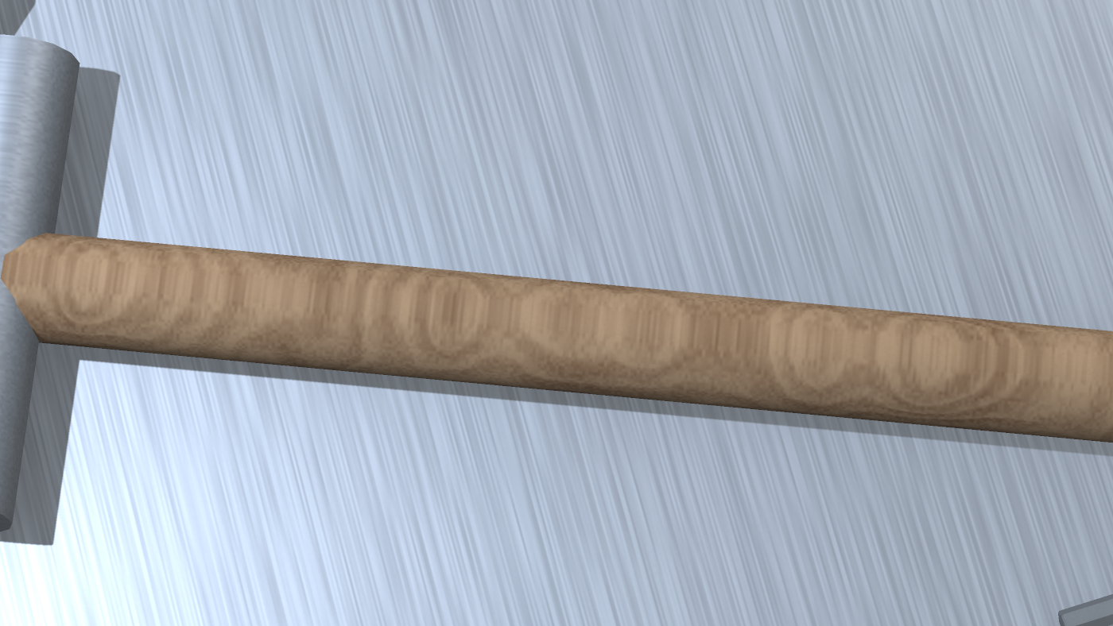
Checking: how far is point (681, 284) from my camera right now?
About 93.9 centimetres.
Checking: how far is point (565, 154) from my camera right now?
About 94.9 centimetres.
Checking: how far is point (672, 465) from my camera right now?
About 92.5 centimetres.
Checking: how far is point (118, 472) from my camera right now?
About 92.5 centimetres.
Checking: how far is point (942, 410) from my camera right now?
About 90.9 centimetres.
